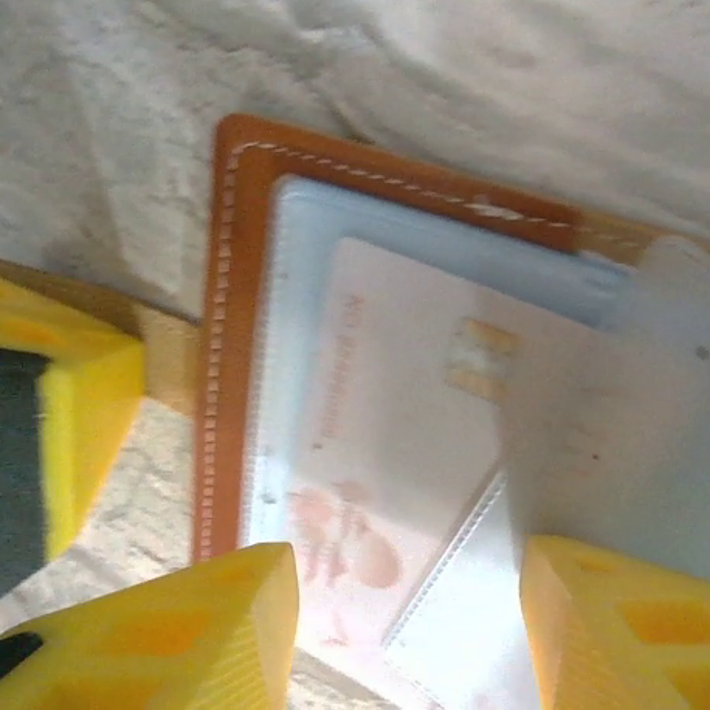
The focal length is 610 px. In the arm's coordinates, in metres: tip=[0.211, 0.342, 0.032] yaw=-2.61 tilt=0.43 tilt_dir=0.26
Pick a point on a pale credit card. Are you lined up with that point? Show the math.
Pale credit card: pixel (388, 431)
Where the gripper would land: (437, 526)
Offset right in the image: about -0.008 m
Offset up in the image: about 0.016 m
Image right, in the arm's axes = (cos(yaw), sin(yaw)) = (cos(-2.61), sin(-2.61)) = (-0.862, -0.507)
Image up, in the arm's axes = (-sin(yaw), cos(yaw)) = (0.507, -0.862)
Move = offset right * image right + offset up * image up = -0.008 * (-0.862, -0.507) + 0.016 * (0.507, -0.862) = (0.015, -0.010) m
Goal = tip + move = (0.211, 0.342) + (0.015, -0.010) = (0.226, 0.332) m
Length of the move = sqrt(0.015^2 + (-0.010)^2) = 0.018 m
Lined up (within 0.02 m)? 0.018 < 0.02, so yes
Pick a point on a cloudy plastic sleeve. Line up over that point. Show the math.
Cloudy plastic sleeve: pixel (682, 417)
Where the gripper would land: (437, 526)
Offset right in the image: about 0.035 m
Offset up in the image: about 0.027 m
Image right, in the arm's axes = (cos(yaw), sin(yaw)) = (cos(-2.61), sin(-2.61)) = (-0.862, -0.507)
Image up, in the arm's axes = (-sin(yaw), cos(yaw)) = (0.507, -0.862)
Move = offset right * image right + offset up * image up = 0.035 * (-0.862, -0.507) + 0.027 * (0.507, -0.862) = (-0.016, -0.041) m
Goal = tip + move = (0.211, 0.342) + (-0.016, -0.041) = (0.195, 0.301) m
Length of the move = sqrt((-0.016)^2 + (-0.041)^2) = 0.044 m
Lined up already (within 0.02 m)? 0.044 >= 0.02, so no
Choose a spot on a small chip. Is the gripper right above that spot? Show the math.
Small chip: pixel (479, 355)
Where the gripper would land: (437, 526)
Offset right in the image: about 0.007 m
Offset up in the image: about 0.032 m
Image right, in the arm's axes = (cos(yaw), sin(yaw)) = (cos(-2.61), sin(-2.61)) = (-0.862, -0.507)
Image up, in the arm's axes = (-sin(yaw), cos(yaw)) = (0.507, -0.862)
Move = offset right * image right + offset up * image up = 0.007 * (-0.862, -0.507) + 0.032 * (0.507, -0.862) = (0.010, -0.031) m
Goal = tip + move = (0.211, 0.342) + (0.010, -0.031) = (0.221, 0.311) m
Length of the move = sqrt(0.010^2 + (-0.031)^2) = 0.033 m
Lined up (within 0.02 m)? 0.033 >= 0.02, so no
